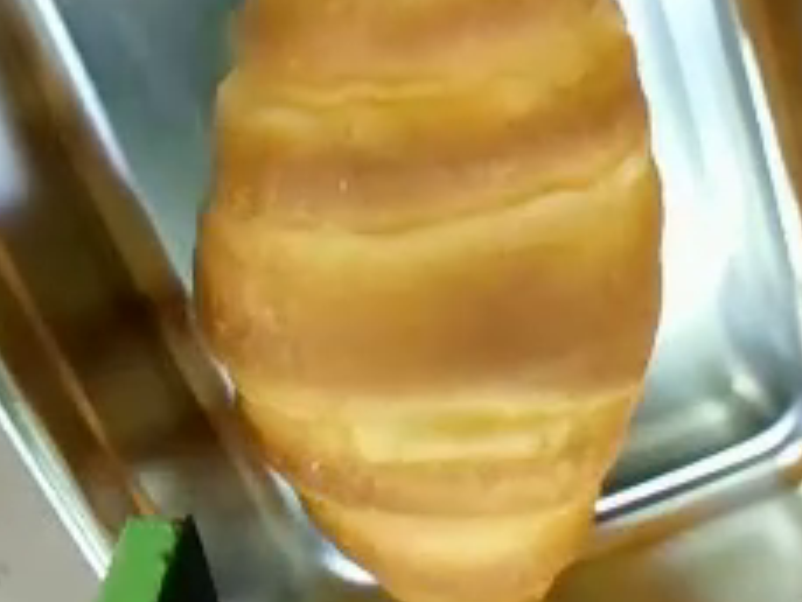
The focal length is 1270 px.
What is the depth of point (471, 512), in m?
0.185
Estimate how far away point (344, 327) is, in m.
0.167
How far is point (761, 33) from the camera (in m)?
0.199
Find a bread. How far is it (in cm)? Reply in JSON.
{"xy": [432, 215], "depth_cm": 16.4}
